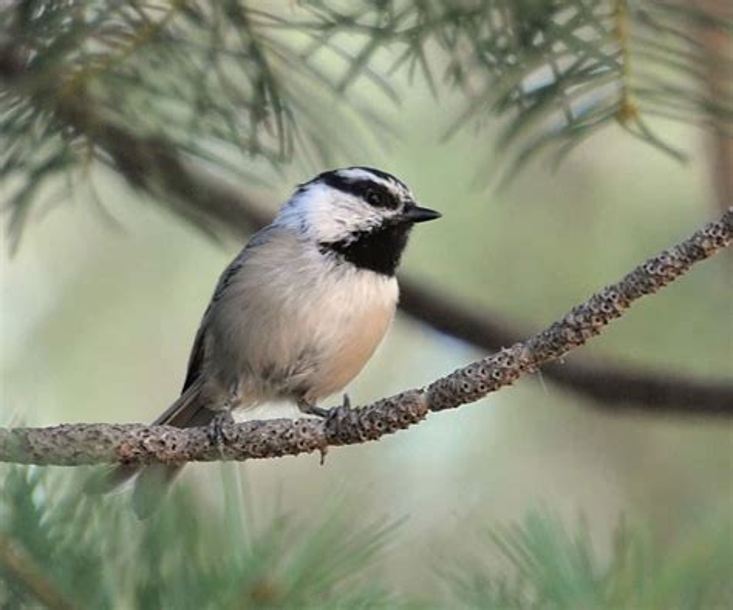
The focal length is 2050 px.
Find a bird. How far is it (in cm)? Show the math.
Position in the image: (294, 309)
Edges: (133, 504), (399, 179)
Size in pixels = sqrt((399 - 133)^2 + (504 - 179)^2) = 420 px
Real size: about 11.1 cm
Depth = focal length * real size / size in pixels = 2050 * 11.1 / 420 = 54.2 cm
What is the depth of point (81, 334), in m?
0.632
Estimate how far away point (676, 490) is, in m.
0.591
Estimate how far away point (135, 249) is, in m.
0.644
